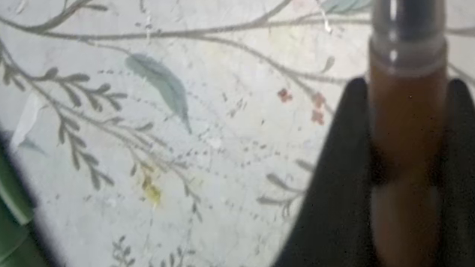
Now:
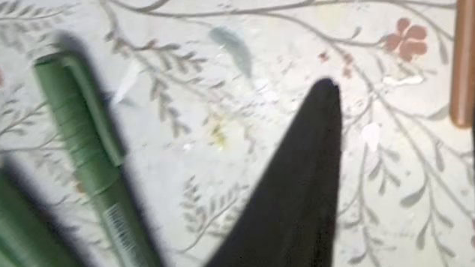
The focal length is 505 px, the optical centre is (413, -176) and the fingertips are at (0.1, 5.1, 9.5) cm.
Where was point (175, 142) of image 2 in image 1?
[96, 194]
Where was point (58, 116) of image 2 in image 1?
out of view
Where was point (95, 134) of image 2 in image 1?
out of view
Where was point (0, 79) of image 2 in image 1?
out of view
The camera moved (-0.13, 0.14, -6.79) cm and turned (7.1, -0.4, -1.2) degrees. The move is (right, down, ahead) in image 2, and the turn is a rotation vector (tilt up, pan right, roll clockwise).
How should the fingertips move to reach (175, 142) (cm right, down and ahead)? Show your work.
Same point in image 1: (96, 194)
Lens distortion: small
Corrected for the turn = (96, 194) rotated by (-7.1, 0.4, 1.2) degrees = (58, 290)
Shift in y = 290 - 142 = 148 px
Pixels from centre = 290 - (-176) = 466 px
Depth = (focal length · move down - pixels from centre · move ahead) / shift = (505 · 0.14 - 466 · (-6.79)) / 148 = (70.7 - (-3164.14)) / 148 = 3234.84 / 148 = 21.9 cm
Right of the camera ≈ -10.3 cm
Down from the camera ≈ 12.9 cm
From the fingertips = (right, down, depth) - fingertips = (-10.3, 12.9, 21.9) - (0.1, 5.1, 9.5) = (-10.4, 7.8, 12.4) cm
If I closed now, would that point be between the fingertips? no
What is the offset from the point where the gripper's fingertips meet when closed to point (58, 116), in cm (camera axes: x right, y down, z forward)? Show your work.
Same point in image 1: out of view, so can't triangulate
Estimated depth ≈ 21.3 cm
Right of the camera ≈ -15.0 cm
Down from the camera ≈ 11.5 cm
From the fingertips = (right, down, depth) - fingertips = (-15.0, 11.5, 21.3) - (0.1, 5.1, 9.5) = (-15.1, 6.4, 11.8) cm
If I closed now, would that point be between the fingertips? no
